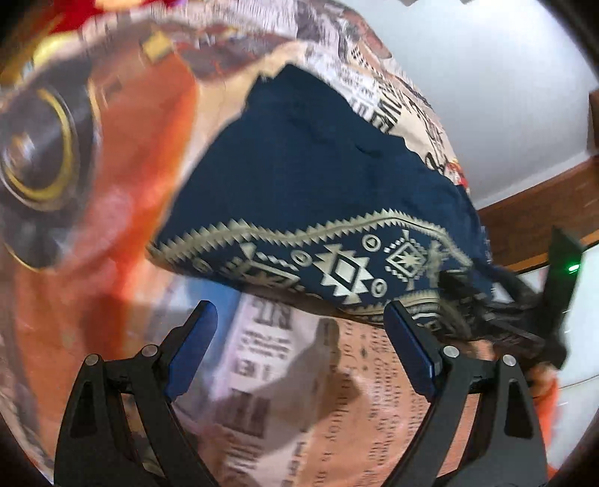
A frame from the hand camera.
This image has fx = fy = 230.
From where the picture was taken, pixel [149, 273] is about 0.137 metres away.
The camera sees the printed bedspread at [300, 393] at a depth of 0.120 metres.
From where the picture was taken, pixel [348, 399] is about 0.118 metres away.
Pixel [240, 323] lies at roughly 0.136 metres from the camera.
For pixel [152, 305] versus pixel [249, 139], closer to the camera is pixel [152, 305].
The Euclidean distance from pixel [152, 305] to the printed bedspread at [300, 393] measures 0.113 metres.
